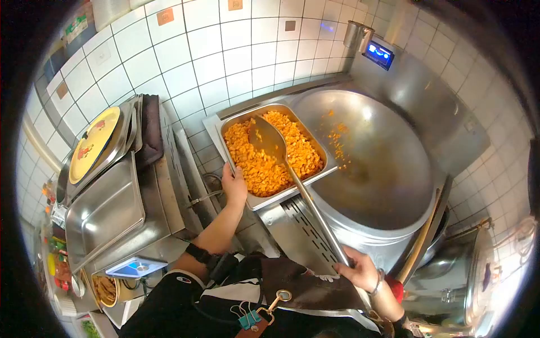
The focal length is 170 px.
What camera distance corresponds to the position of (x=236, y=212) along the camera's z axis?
1.218 feet

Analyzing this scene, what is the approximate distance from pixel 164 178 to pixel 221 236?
0.174 meters

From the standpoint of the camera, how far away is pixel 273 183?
0.450 meters

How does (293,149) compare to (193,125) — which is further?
(193,125)

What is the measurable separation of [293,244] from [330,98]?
803mm

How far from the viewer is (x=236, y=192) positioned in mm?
391

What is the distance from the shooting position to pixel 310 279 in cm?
25.2

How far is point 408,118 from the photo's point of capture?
3.297ft

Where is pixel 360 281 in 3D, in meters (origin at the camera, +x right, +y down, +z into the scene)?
(0.159, 0.201, 0.263)

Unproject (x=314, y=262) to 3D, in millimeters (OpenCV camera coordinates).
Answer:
(120, 288, 527)

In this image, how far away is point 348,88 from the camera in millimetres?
1124

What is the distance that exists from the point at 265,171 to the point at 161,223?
0.294m

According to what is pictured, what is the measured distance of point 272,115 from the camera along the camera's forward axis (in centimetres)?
55.8

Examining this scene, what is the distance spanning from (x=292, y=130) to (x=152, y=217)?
1.470 ft

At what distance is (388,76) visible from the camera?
1053 mm

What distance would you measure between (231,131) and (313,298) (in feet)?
1.685

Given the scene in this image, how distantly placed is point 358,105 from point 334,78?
37.0cm

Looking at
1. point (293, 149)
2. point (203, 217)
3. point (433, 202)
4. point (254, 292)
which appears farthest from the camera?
point (433, 202)

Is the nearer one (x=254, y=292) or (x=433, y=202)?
(x=254, y=292)

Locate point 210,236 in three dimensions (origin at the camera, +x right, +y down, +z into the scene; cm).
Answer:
(-14.3, 12.1, 32.2)

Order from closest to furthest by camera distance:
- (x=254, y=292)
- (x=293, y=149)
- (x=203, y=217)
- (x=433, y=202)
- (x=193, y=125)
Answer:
(x=254, y=292)
(x=293, y=149)
(x=203, y=217)
(x=433, y=202)
(x=193, y=125)

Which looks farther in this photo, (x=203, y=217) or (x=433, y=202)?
(x=433, y=202)

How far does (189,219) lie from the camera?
0.370m
